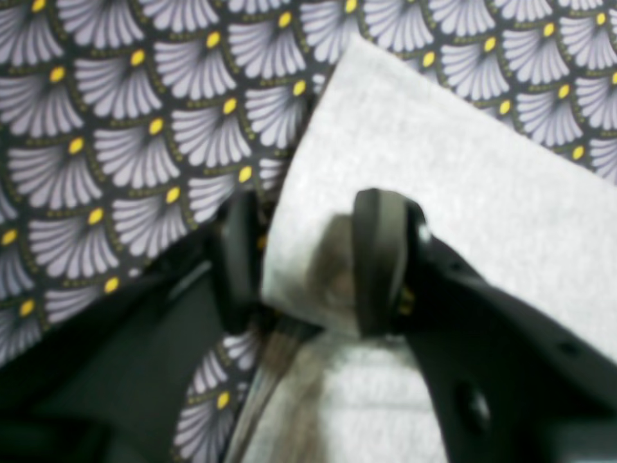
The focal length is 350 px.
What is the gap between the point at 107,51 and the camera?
0.432ft

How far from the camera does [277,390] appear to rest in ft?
0.45

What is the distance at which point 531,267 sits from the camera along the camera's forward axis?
5.83 inches

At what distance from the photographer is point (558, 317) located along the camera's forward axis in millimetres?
149

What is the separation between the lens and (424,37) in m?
0.15

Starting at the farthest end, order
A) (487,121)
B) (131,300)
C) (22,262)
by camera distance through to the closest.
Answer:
(487,121) → (22,262) → (131,300)

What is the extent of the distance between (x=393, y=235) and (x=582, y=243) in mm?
117

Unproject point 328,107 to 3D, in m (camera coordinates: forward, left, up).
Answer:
(0.136, -0.008, 0.048)

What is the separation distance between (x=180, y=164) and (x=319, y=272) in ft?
0.22

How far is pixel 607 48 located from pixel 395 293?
164 millimetres

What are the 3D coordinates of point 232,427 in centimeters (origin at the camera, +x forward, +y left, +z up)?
(13.3, 2.9, -7.6)

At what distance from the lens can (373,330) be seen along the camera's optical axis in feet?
0.31

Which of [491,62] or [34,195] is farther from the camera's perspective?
[491,62]

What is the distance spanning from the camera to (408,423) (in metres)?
0.14

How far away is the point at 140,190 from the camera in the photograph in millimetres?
132

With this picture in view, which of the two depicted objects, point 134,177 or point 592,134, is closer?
point 134,177

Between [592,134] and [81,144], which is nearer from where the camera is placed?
[81,144]

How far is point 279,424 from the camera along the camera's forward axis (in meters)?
0.14

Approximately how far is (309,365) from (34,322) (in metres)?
0.10

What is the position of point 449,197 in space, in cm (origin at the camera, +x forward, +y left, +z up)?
(14.3, -5.8, 1.4)

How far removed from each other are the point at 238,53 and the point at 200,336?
108mm

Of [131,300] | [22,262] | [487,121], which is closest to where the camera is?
[131,300]

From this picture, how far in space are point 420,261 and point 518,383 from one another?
0.03m
